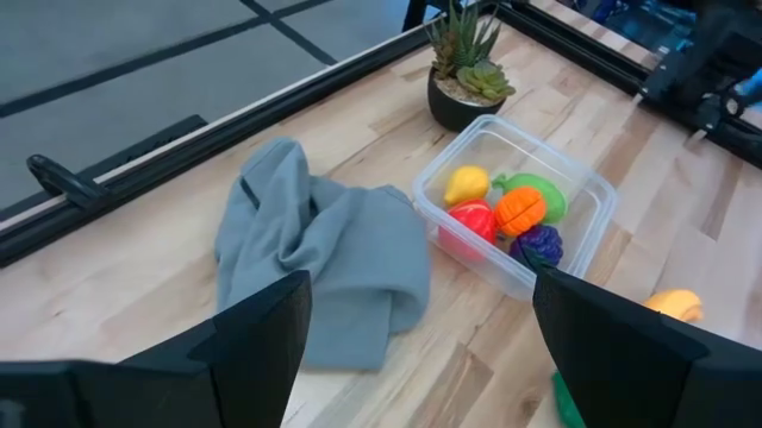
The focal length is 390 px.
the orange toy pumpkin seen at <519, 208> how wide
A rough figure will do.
50 millimeters
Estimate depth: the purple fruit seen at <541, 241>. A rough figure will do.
368 millimeters
